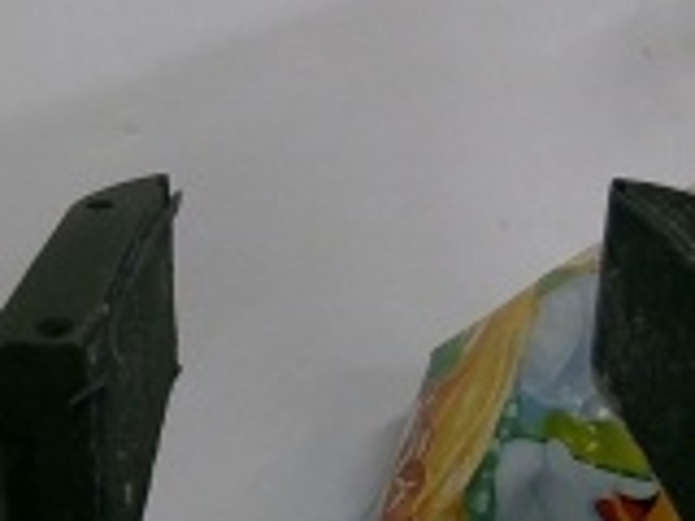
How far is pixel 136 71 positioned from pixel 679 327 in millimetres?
181

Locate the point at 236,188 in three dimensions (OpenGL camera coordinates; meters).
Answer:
(-0.028, 0.018, -0.235)

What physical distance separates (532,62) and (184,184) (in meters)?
0.132

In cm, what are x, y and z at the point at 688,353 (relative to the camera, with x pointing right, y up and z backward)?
(3.1, -0.9, -8.9)

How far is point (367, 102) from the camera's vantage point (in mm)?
267

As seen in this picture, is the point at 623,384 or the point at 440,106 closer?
the point at 623,384

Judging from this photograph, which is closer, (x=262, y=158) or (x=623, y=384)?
(x=623, y=384)

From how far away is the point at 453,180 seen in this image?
0.265 m

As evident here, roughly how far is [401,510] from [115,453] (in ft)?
0.315

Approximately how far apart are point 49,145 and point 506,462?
0.131 m

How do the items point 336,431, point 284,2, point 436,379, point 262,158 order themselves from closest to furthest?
point 436,379 < point 336,431 < point 262,158 < point 284,2

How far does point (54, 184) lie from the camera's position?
8.45 inches

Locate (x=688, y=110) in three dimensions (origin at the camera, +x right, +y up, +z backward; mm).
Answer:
(115, 51, -323)

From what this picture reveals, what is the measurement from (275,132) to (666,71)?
0.507 feet

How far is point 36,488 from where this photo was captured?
0.249 ft

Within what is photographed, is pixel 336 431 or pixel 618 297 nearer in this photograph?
pixel 618 297

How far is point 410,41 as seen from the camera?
0.287m

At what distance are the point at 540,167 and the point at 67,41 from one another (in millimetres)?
139

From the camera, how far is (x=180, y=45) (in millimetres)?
251

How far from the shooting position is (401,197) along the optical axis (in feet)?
0.833

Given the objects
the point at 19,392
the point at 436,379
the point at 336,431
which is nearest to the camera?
the point at 19,392

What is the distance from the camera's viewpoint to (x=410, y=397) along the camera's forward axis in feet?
0.735

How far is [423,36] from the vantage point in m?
0.290
